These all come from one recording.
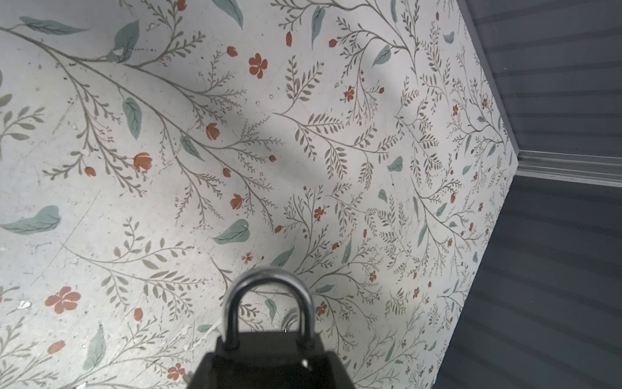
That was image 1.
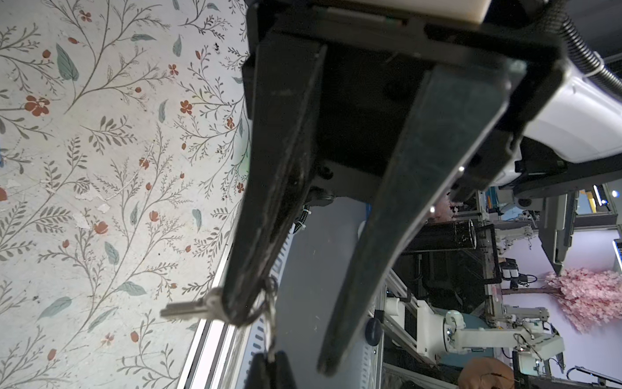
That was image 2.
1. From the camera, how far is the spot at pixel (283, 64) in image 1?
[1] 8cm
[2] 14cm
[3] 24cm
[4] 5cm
[3]
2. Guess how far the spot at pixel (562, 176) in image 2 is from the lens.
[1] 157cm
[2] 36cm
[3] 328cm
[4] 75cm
[2]
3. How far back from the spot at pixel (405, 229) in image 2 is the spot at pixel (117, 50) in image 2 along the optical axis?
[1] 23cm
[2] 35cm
[1]
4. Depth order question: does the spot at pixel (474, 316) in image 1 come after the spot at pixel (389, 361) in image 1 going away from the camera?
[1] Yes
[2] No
[1]
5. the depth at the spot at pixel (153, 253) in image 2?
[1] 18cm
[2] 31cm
[2]
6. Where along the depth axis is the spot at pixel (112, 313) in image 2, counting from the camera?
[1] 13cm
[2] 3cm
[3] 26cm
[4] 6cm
[3]
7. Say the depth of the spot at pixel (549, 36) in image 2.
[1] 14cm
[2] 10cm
[2]
